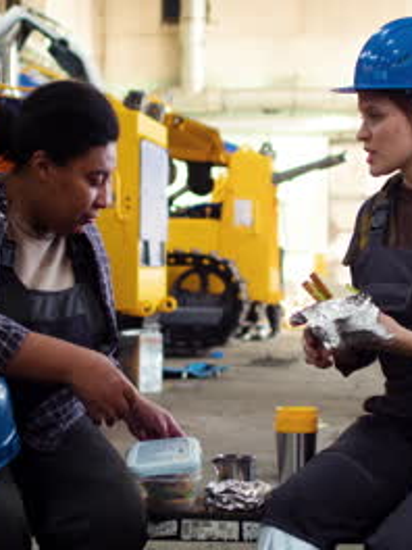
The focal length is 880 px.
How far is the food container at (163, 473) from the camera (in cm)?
213.9
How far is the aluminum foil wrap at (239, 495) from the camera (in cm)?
225.0
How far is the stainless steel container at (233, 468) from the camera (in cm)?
253.2
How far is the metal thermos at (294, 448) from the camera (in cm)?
257.2
